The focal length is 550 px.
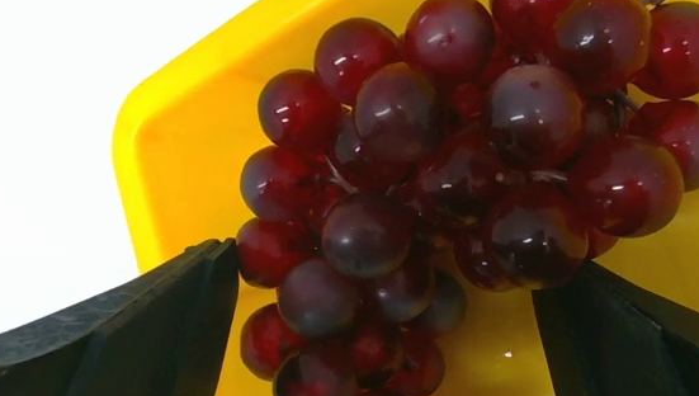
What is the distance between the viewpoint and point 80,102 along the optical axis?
0.897 ft

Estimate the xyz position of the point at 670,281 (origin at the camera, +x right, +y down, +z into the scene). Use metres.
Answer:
(0.083, 0.022, 0.136)

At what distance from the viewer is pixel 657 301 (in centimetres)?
9.5

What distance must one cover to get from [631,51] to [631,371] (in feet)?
0.18

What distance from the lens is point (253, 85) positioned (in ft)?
0.52

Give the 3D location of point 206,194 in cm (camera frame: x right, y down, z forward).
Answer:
(-4.1, -0.1, 16.4)

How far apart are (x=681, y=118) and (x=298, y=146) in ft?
0.26

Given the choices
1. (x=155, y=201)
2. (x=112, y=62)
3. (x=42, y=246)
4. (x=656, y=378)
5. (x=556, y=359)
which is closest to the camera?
(x=656, y=378)

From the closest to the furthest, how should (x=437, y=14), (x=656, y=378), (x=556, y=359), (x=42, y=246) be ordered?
(x=656, y=378), (x=437, y=14), (x=556, y=359), (x=42, y=246)

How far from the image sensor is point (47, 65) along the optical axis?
0.29m

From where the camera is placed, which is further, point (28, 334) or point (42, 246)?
point (42, 246)

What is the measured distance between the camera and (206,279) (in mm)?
126

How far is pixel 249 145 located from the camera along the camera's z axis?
0.583ft

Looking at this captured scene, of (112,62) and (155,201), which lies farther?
(112,62)

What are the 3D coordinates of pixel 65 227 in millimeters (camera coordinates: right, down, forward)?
(-139, 14, 282)

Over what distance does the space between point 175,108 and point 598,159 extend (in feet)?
0.37

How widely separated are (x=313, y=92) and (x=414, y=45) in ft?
0.08

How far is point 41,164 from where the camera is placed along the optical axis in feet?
0.96

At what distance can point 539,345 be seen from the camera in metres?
0.15

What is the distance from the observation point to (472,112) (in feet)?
0.36

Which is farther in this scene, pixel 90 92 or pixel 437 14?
pixel 90 92

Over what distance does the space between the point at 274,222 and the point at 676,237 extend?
10.2cm
